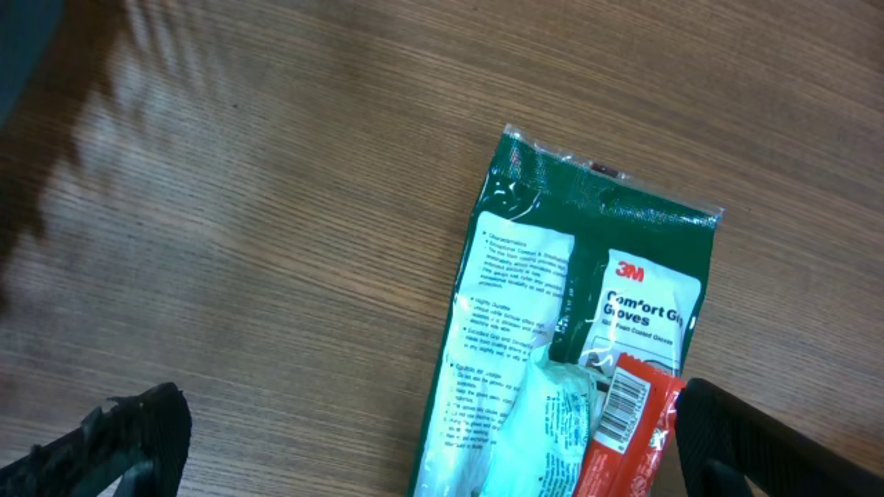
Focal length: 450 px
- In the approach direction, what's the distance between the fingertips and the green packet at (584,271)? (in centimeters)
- 13 cm
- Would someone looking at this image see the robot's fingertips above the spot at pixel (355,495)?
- yes
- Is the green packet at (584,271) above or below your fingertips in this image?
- above
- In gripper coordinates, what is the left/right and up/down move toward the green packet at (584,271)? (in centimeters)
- 7 cm right / 4 cm down
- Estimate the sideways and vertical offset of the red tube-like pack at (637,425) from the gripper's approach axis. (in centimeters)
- 8 cm right / 8 cm down
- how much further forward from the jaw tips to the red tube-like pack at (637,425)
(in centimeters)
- 6 cm
